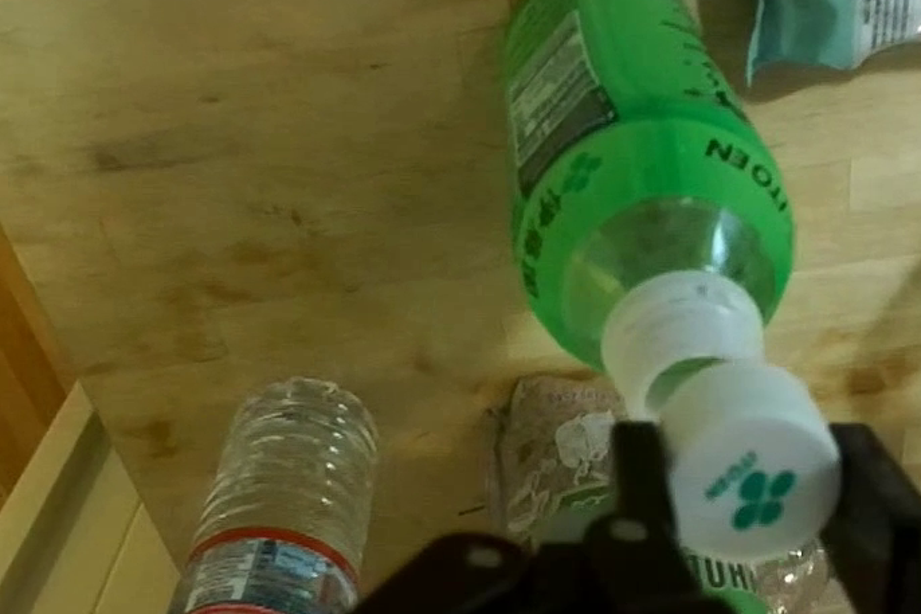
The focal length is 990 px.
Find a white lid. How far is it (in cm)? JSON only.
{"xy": [756, 476], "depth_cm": 15.2}
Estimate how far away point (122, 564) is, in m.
0.84
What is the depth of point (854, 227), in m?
0.40
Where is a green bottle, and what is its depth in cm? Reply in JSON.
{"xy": [654, 221], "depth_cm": 19.9}
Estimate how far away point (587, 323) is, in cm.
20.9
